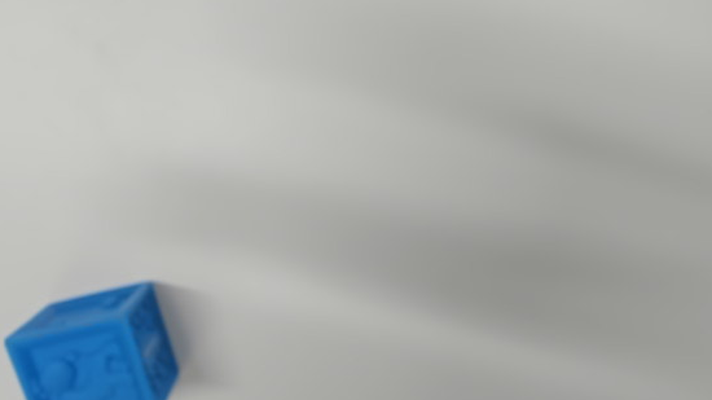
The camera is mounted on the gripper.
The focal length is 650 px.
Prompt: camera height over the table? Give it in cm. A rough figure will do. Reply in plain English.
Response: It's 32 cm up.

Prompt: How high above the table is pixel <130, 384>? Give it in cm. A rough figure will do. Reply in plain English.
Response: It's 5 cm up.

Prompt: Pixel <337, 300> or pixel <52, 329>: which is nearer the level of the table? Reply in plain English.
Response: It's pixel <337, 300>.

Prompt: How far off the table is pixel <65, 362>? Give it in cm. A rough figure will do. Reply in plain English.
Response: It's 5 cm up.

